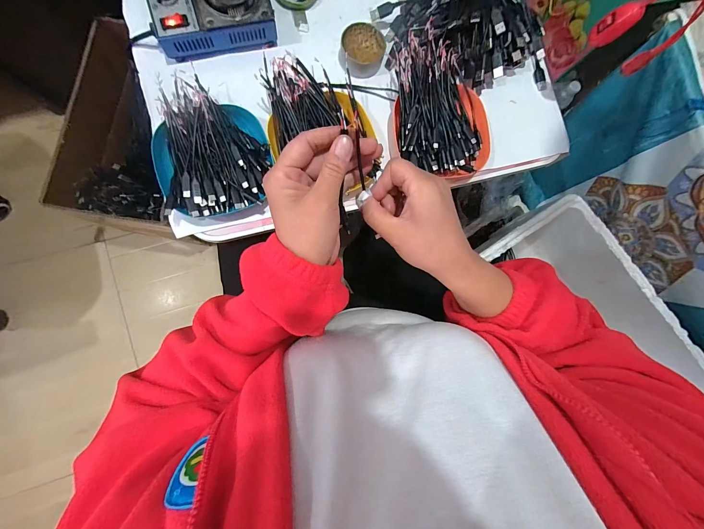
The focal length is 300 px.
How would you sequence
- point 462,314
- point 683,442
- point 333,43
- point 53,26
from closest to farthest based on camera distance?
point 683,442 < point 462,314 < point 333,43 < point 53,26

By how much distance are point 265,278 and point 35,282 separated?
1.044m

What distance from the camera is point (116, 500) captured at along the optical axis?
18.7cm

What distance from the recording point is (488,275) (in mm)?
291

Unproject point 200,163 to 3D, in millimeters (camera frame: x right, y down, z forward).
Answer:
(-184, -123, 363)

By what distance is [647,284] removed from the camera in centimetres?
58.2

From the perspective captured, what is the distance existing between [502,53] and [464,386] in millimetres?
475

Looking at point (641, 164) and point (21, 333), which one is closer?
point (641, 164)

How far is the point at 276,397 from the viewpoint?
8.77 inches

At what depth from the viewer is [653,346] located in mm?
622

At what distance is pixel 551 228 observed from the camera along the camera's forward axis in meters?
0.710

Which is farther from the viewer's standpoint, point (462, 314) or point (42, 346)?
point (42, 346)

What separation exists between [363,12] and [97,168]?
2.225 ft

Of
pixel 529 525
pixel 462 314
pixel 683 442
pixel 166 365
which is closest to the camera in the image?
pixel 529 525

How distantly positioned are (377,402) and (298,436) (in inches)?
2.37

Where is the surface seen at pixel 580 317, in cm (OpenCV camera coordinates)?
(24.0, 5.6, 31.3)

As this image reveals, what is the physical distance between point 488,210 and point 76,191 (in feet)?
3.207

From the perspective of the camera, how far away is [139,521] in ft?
0.572

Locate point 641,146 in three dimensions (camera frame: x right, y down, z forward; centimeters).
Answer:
(56.5, -22.9, 58.1)

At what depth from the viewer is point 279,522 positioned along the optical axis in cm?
15.9

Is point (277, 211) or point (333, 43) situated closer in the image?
point (277, 211)

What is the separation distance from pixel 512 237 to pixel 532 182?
1.061 ft

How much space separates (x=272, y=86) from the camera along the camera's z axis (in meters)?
0.374
